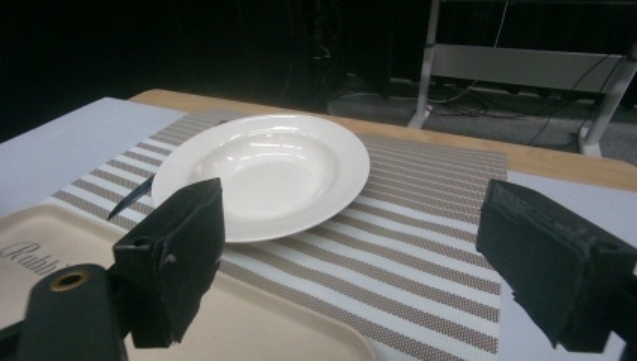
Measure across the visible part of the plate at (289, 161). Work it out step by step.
Actual span ≈ 20.6 cm
Edges: (151, 192), (369, 164)
Span in the image = √((369 - 151)² + (192 - 164)²) = 220 px
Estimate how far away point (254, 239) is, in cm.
24.5
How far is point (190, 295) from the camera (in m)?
0.074
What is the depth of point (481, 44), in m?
1.629
